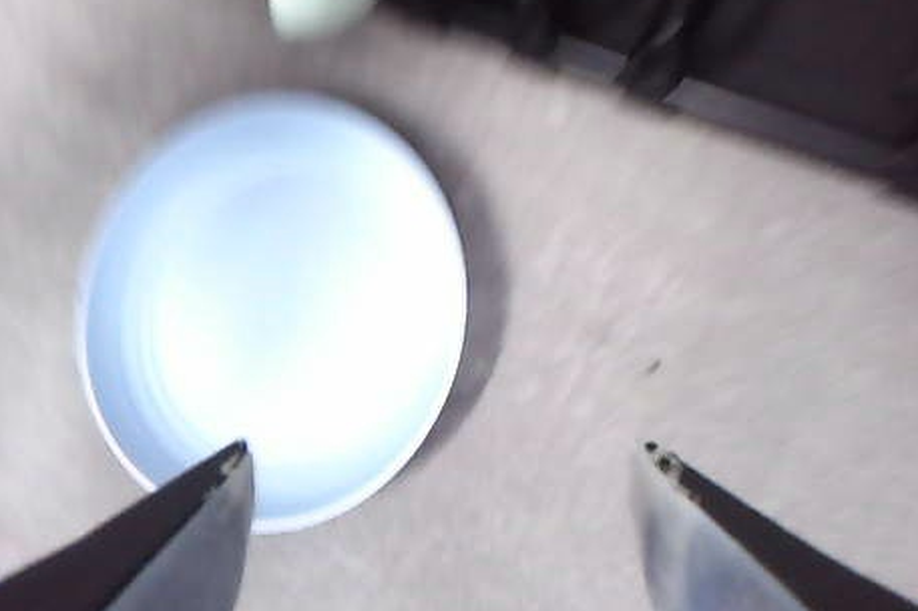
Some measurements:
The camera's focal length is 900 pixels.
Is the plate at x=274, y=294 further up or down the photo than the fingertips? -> In the photo, the plate at x=274, y=294 appears further up.
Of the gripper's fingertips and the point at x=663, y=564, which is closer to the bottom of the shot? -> The point at x=663, y=564 is nearer the bottom of the shot than the gripper's fingertips.
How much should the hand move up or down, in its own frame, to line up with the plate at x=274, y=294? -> Move the gripper 3.6 inches down.
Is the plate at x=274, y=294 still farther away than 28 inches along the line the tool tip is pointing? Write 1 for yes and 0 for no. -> 0
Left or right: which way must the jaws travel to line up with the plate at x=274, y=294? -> My answer: left.
